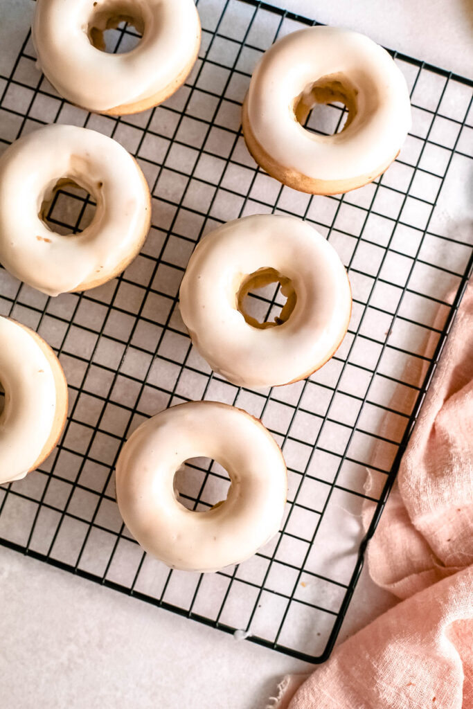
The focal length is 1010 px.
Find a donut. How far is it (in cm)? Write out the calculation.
Pixel: (259, 268)
Edges: (247, 217), (283, 383)
Span in pixels = sqrt((283 - 247)^2 + (383 - 217)^2) = 170 px
Physical span ≈ 7.5 cm
Depth = focal length * physical span / span in pixels = 1010 * 7.5 / 170 = 44.6 cm
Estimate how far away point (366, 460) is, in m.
0.49
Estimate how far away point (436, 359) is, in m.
0.49
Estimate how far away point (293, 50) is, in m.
0.46
